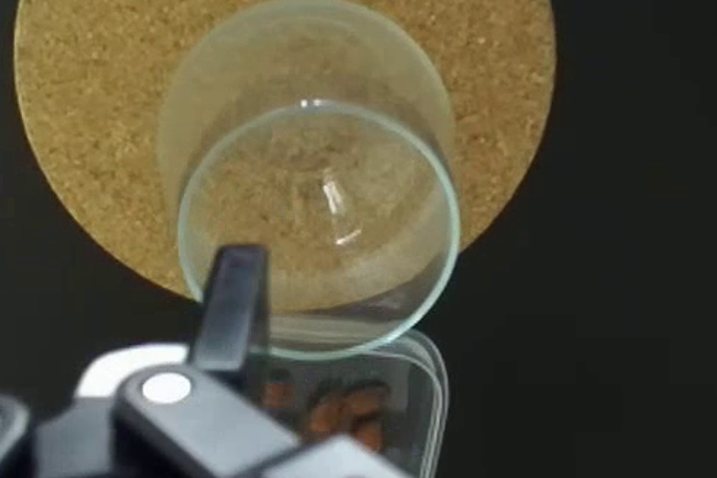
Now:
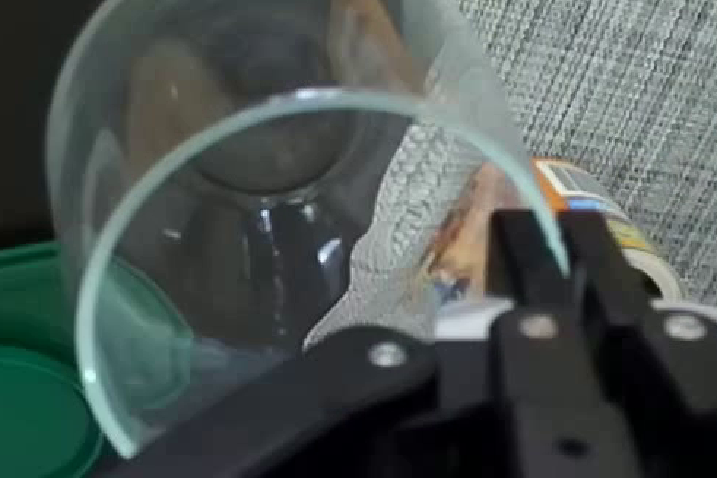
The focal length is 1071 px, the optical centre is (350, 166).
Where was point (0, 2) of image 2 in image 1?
[558, 371]
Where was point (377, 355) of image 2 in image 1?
on the gripper
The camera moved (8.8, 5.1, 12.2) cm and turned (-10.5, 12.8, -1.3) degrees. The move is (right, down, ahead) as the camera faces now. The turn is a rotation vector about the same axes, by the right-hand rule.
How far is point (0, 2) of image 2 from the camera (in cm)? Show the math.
In image 1: (558, 371)
Lens distortion: small
Without the rotation = (558, 371) rotated by (10.5, -12.8, 1.3) degrees = (312, 172)
Shift in x = 312 - 0 = 312 px
Pixels from centre = 312 - 350 = -38 px
Depth = (focal length * move right - pixels from centre * move ahead) / shift = (1071 * 8.8 - (-38) * 12.2) / 312 = (9424.8 - (-463.6)) / 312 = 9888.4 / 312 = 31.7 cm
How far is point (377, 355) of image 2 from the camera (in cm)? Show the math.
In image 1: it moves with the camera, so can't triangulate
Estimated depth ≈ 11.8 cm
